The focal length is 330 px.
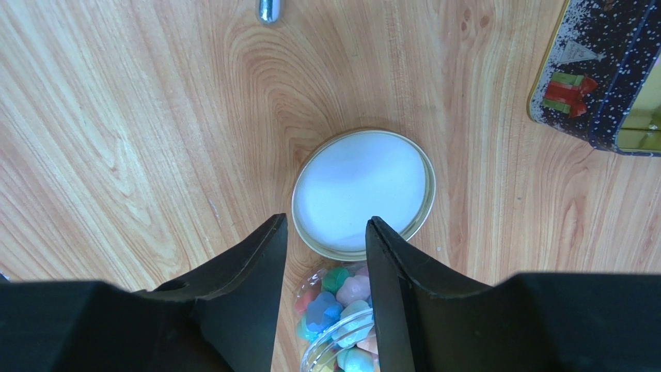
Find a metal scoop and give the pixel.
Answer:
(268, 9)

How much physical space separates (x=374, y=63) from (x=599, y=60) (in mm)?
104

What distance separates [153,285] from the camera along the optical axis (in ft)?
0.662

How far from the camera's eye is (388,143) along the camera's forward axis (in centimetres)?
18.8

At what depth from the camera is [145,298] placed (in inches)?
1.62

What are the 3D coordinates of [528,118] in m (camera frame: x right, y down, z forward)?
(0.123, -0.041, 0.201)

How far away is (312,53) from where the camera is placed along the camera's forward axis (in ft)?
0.521

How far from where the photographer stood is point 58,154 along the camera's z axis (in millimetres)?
156

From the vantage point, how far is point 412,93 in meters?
0.178

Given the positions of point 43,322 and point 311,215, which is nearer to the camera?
point 43,322

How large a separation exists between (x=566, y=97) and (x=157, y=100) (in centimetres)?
20.3

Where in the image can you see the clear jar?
[345,310]

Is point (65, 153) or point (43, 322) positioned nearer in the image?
point (43, 322)

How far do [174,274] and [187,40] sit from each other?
134 mm

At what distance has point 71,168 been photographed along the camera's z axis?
6.32 inches

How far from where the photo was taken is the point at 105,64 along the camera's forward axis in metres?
0.144

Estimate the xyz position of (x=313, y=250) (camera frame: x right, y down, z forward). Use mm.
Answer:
(-8, 42, 214)

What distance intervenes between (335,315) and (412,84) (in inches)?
5.23

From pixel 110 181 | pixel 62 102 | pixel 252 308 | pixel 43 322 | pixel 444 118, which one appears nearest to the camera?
pixel 43 322
